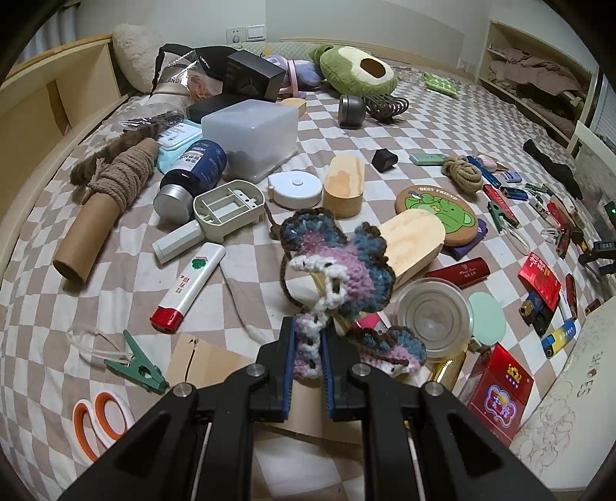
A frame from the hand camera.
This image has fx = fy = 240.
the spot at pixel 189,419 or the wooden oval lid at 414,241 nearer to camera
the spot at pixel 189,419

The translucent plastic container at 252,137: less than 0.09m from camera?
no

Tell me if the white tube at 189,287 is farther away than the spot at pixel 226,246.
no

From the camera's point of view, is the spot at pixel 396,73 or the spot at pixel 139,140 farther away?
the spot at pixel 396,73

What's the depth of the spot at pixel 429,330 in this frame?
0.138m

